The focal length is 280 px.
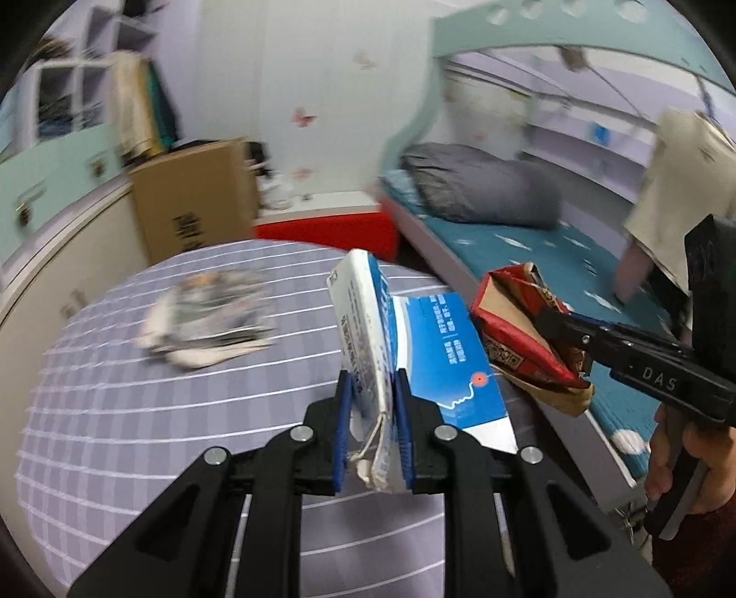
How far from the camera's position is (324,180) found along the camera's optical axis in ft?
5.281

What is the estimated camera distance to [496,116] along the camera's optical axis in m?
1.556

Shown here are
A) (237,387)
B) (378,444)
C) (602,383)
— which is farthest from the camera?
(602,383)

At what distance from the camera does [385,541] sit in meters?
0.134

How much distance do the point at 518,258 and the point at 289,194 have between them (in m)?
1.196

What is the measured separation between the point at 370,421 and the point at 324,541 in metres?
0.107

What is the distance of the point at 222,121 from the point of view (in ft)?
3.833

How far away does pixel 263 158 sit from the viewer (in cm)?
129.6

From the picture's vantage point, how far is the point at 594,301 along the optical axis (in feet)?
2.765

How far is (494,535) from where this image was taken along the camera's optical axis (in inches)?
1.55

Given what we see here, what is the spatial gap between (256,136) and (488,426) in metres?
1.722

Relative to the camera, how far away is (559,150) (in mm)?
1427

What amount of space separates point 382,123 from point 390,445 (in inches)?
71.02

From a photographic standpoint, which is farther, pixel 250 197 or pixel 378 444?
pixel 250 197

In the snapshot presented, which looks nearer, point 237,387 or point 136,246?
point 237,387

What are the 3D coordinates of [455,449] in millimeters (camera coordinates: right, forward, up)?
(23, 69, -39)

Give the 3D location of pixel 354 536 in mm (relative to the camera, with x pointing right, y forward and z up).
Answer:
(-10, 136, -146)

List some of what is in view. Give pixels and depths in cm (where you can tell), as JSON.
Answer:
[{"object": "cardboard box", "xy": [198, 203], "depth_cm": 83.7}, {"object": "red box", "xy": [331, 230], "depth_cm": 146.0}, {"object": "grey pillow", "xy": [479, 184], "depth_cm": 120.8}, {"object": "purple grid-patterned table", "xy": [138, 437]}, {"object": "teal sheet", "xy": [529, 258]}]
